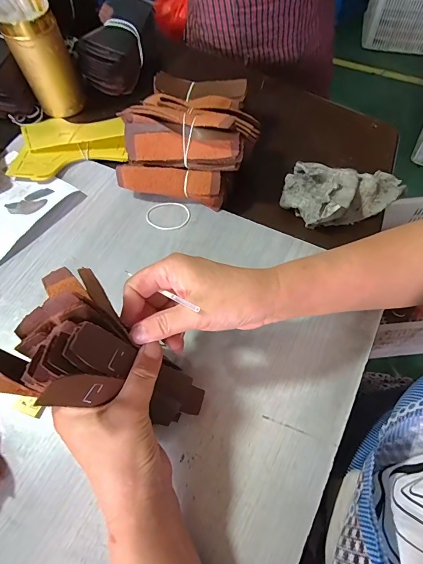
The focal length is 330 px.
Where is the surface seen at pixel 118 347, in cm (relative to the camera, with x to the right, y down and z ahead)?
(-7.0, 5.1, 25.1)

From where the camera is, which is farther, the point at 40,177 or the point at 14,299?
the point at 40,177

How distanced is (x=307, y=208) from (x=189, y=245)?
0.150 meters

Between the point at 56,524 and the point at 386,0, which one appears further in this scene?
the point at 386,0

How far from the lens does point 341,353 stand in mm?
333

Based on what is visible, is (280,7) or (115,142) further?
(280,7)

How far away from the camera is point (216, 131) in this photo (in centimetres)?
38.7

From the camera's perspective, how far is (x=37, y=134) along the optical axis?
20.33 inches

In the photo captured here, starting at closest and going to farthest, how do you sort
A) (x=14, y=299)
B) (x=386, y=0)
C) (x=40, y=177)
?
(x=14, y=299) < (x=40, y=177) < (x=386, y=0)

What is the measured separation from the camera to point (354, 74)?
5.982 feet

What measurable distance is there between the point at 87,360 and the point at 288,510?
21.0 centimetres

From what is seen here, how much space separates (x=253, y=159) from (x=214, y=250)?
0.557 feet

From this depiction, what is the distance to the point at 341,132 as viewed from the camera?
512mm

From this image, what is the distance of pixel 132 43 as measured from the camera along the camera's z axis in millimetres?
567

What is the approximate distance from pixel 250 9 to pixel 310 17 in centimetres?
15.8

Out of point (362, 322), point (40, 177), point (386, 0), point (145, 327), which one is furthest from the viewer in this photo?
point (386, 0)

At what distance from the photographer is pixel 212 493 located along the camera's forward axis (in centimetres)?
27.9

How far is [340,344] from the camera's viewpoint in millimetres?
337

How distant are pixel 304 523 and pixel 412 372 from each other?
0.993 metres

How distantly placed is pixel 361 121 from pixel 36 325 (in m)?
0.530

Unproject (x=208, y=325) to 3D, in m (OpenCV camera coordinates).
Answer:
(-0.002, 0.035, 0.260)

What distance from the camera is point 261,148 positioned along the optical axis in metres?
0.499

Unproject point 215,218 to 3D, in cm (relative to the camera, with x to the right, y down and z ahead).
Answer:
(0.7, -7.9, 43.2)
